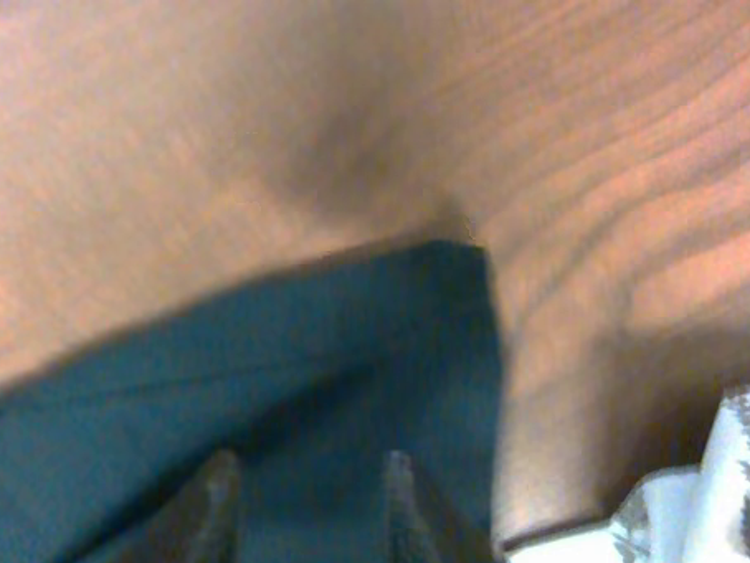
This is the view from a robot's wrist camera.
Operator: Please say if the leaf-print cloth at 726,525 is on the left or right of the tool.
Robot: right
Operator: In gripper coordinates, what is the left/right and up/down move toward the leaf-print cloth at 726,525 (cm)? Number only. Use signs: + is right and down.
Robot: 11.2, 4.5
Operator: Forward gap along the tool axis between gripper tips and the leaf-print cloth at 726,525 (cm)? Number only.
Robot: 3.4
